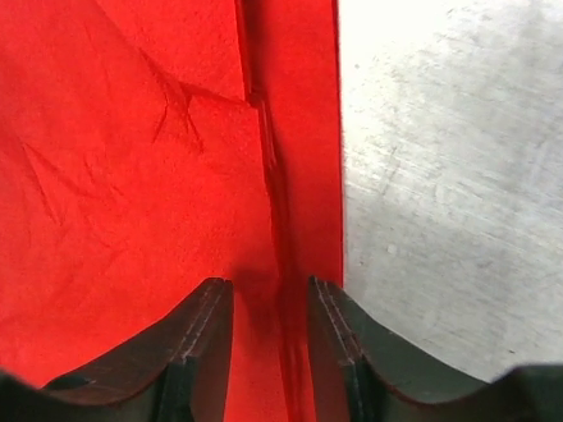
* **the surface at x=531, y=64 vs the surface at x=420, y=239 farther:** the surface at x=420, y=239
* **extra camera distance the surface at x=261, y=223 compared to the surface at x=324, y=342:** 0.044 m
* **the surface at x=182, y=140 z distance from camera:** 0.158 m
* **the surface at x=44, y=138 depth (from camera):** 0.168 m
